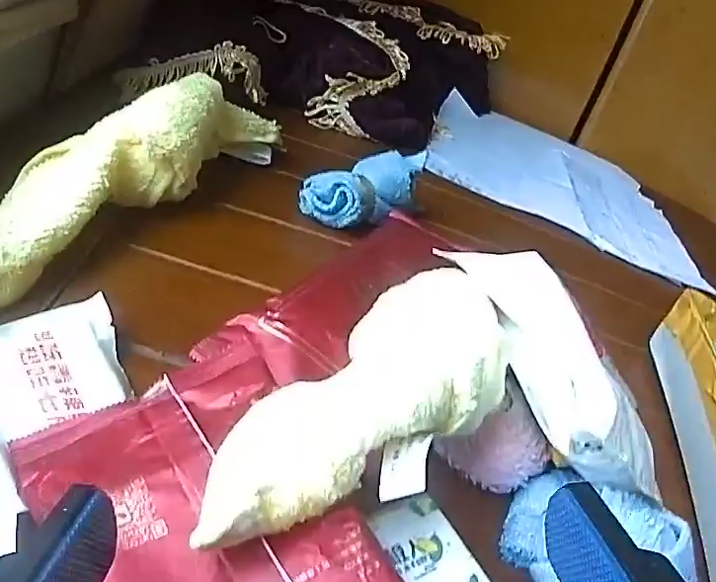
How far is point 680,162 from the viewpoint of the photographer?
2.348 ft

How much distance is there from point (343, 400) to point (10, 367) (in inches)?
4.57

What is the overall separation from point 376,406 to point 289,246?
17.3cm

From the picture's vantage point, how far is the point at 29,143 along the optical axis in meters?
0.32

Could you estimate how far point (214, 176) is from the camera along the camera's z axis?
0.35m

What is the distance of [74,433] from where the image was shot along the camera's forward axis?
0.537 feet

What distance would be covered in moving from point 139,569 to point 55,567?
0.177 feet

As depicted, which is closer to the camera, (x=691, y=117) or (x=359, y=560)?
(x=359, y=560)

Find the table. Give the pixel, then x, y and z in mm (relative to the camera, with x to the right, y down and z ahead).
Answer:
(202, 259), at (-73, -15, 281)

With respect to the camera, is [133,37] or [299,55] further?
[299,55]

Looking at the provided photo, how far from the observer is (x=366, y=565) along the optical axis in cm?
13.2

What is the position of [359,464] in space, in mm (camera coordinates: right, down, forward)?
(1, 42, 145)

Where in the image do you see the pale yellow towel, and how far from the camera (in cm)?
(360, 424), 14.7 cm

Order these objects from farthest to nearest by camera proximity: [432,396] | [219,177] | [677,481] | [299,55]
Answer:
[299,55] > [219,177] > [677,481] > [432,396]

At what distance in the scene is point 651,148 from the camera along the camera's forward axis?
710 mm

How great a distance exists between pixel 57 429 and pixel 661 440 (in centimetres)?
28.6

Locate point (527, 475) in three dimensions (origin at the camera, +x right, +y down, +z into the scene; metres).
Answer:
(0.063, 0.067, 0.212)

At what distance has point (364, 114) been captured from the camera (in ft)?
1.54

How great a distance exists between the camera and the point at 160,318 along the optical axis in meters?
0.24
